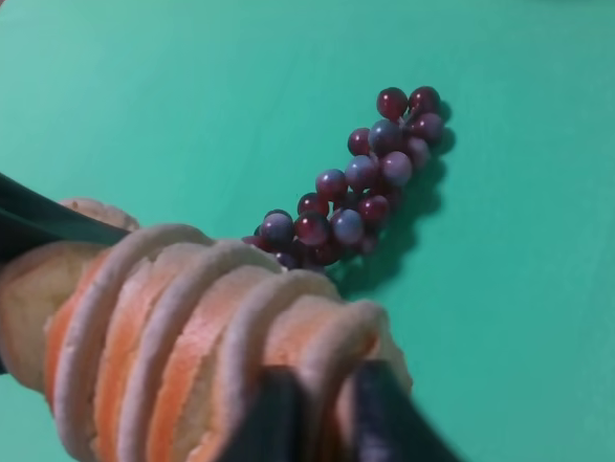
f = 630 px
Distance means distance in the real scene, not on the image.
Question: dist point (540, 355) to point (543, 91)?
Answer: 0.157m

Question: Point (543, 91) — depth?
Answer: 0.371m

Question: Point (540, 355) or point (115, 73): which one is nearer the camera?
Answer: Point (540, 355)

Question: Estimate depth: point (191, 80).
Answer: 0.539m

Question: Relative to the camera, is point (59, 171) nearer than point (299, 81)? Write 1 for yes and 0 for no.
Answer: 0

Question: What's the distance from my viewpoint to point (175, 57)?
Answer: 0.563m

